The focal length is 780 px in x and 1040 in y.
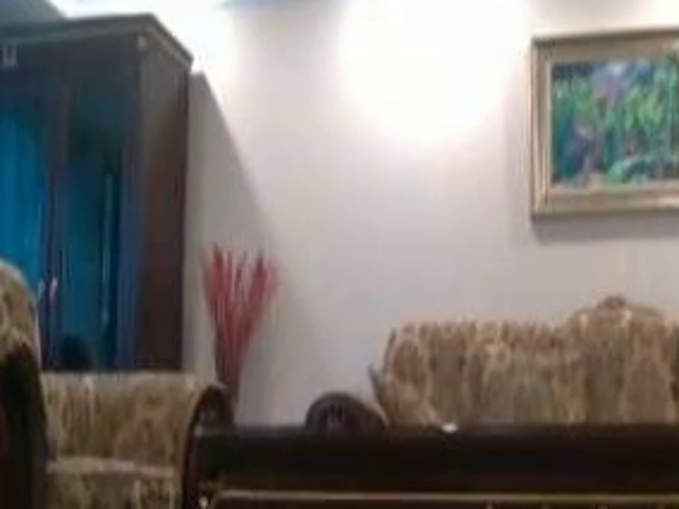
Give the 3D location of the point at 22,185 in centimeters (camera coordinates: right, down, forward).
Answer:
(-152.8, -23.8, 409.1)

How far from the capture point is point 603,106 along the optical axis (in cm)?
357.5

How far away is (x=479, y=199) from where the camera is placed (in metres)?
3.71

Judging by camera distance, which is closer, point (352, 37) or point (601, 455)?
point (601, 455)

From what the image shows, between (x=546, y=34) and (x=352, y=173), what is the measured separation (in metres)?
1.07

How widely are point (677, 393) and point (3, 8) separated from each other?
378.0 cm

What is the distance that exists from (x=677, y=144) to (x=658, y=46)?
361 mm

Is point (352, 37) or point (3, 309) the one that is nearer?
point (3, 309)

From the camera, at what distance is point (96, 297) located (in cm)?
388.5

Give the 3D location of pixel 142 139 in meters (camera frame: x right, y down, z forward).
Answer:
(-0.910, -0.393, 3.888)

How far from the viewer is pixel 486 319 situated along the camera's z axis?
361.1 cm

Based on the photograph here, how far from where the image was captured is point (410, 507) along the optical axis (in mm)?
1525

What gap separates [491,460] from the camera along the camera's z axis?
58.34 inches

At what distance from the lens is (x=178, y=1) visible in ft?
14.56

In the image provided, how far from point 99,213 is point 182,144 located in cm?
51.4

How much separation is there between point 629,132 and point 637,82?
0.590 feet

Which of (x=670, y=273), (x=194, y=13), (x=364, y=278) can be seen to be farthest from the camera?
(x=194, y=13)

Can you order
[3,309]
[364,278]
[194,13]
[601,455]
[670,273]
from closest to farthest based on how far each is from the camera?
[601,455]
[3,309]
[670,273]
[364,278]
[194,13]

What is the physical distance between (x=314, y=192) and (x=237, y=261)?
0.46 m

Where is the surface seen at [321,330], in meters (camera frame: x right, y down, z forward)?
(-0.078, 0.285, 3.855)

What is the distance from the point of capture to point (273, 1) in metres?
4.24

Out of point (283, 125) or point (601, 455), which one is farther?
point (283, 125)

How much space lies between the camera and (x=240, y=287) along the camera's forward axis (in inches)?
153.81
